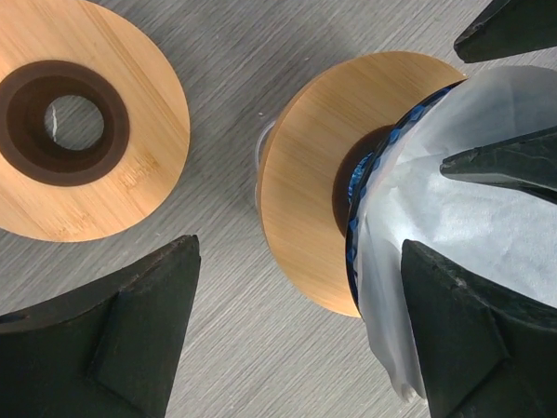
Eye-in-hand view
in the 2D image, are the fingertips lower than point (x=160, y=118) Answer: yes
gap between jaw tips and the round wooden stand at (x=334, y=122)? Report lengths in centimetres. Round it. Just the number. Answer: 5
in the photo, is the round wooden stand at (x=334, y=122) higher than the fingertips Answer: yes
